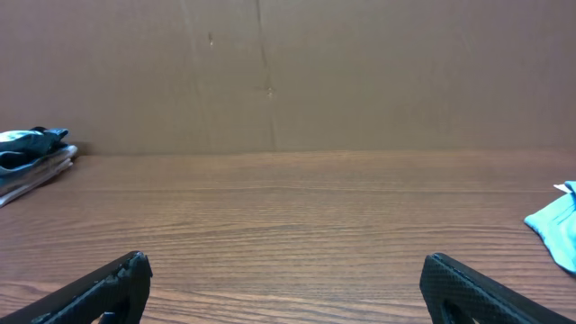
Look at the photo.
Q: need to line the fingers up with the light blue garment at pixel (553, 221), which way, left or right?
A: right
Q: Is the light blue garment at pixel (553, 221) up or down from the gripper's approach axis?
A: down
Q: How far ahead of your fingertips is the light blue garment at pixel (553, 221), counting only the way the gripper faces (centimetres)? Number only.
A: 22.3
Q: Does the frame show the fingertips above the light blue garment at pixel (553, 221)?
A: no
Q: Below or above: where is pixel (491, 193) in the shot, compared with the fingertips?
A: above
